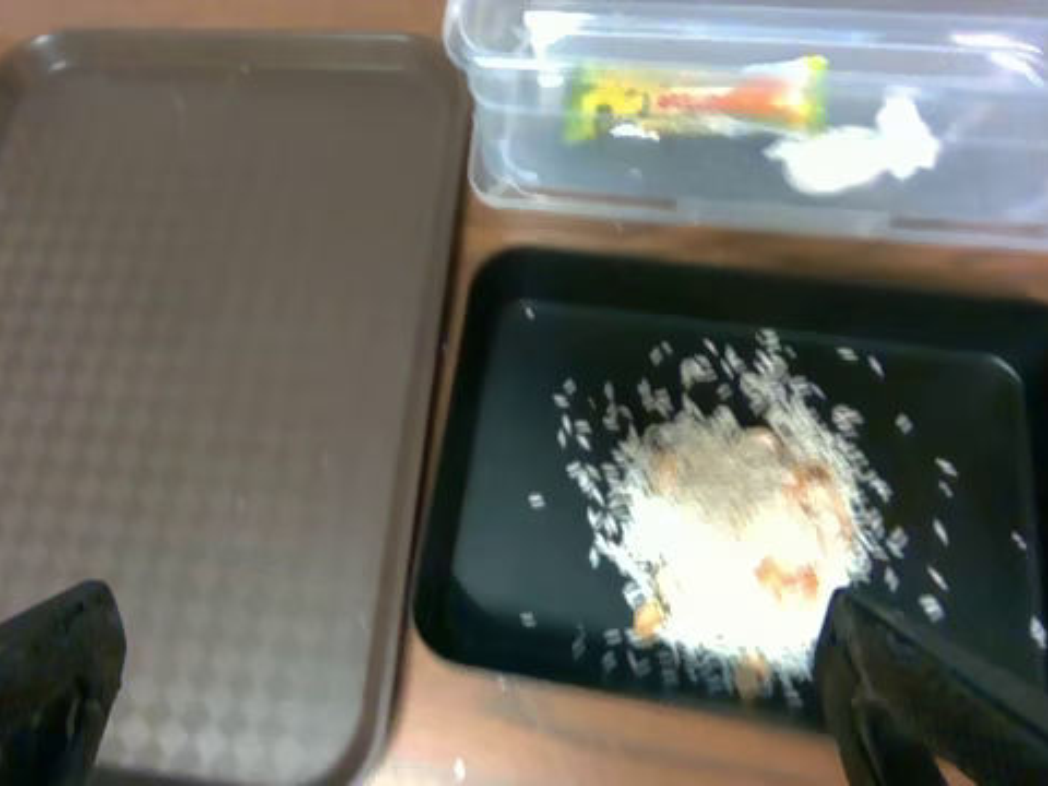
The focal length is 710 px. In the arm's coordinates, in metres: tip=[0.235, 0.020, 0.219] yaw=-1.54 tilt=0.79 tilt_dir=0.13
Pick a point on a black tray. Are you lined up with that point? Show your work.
Black tray: pixel (994, 363)
Spot straight below the gripper: (514, 650)
Offset right in the image ≈ 0.227 m
Offset up in the image ≈ 0.126 m
Image right, in the arm's axes = (cos(yaw), sin(yaw)) = (cos(-1.54), sin(-1.54)) = (0.031, -1.000)
Image up, in the arm's axes = (-sin(yaw), cos(yaw)) = (1.000, 0.031)
Move = offset right · image right + offset up · image up = 0.227 · (0.031, -1.000) + 0.126 · (1.000, 0.031) = (0.133, -0.223) m
New position = tip + move = (0.235, 0.020) + (0.133, -0.223) = (0.368, -0.203) m
Length of the move = √(0.133² + (-0.223)²) = 0.260 m
Lined up (within 0.02 m)? 0.260 ≥ 0.02, so no
